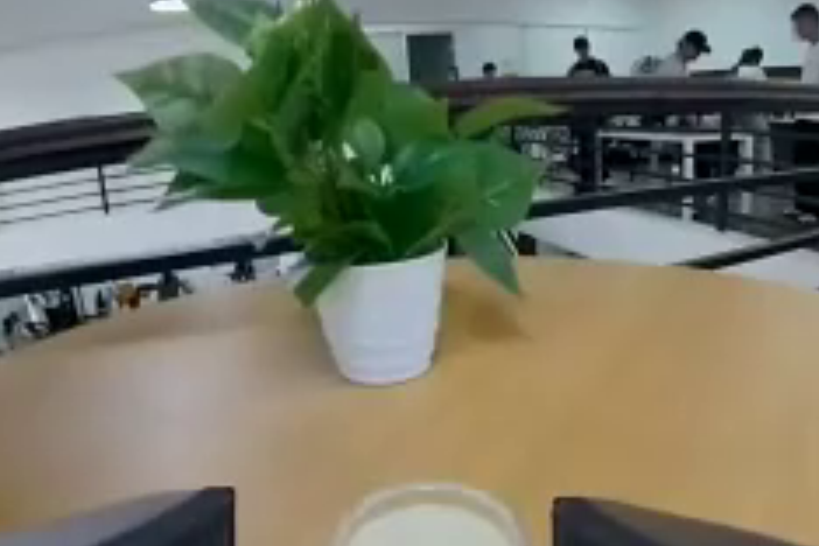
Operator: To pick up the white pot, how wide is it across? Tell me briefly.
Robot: The span of the white pot from edge to edge is 7.9 centimetres.
